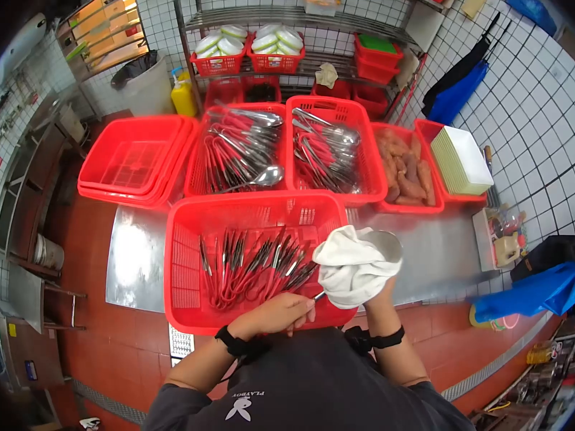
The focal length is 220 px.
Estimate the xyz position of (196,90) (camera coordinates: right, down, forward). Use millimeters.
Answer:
(-835, -1145, 1653)

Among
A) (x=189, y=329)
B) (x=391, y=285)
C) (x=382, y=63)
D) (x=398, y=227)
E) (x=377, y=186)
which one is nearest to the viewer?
(x=391, y=285)

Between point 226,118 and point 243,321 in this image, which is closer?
point 243,321

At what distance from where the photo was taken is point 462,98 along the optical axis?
964 millimetres

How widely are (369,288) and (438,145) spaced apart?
2.880 ft

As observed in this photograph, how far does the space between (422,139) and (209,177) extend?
36.61 inches

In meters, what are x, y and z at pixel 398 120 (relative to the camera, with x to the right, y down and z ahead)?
(1.073, -0.944, 1.825)

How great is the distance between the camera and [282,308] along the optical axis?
0.35 metres

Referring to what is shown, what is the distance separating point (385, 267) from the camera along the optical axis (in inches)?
12.02

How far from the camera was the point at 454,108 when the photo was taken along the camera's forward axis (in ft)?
3.39

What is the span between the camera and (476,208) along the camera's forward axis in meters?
0.79

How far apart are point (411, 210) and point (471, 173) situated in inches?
14.66

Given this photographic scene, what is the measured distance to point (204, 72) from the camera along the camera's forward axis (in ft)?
4.67

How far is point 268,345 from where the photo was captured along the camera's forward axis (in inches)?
14.86

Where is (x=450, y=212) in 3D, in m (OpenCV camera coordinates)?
(0.744, -0.021, 0.809)

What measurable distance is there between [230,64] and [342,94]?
1.07 meters

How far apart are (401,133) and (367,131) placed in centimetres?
20.0

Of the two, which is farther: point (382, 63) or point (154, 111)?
point (154, 111)

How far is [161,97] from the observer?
5.475ft

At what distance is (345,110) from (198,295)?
89.3cm

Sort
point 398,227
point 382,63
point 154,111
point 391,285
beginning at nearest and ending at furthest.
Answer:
1. point 391,285
2. point 398,227
3. point 382,63
4. point 154,111

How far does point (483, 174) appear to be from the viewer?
65.8cm

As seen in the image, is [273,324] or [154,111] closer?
[273,324]
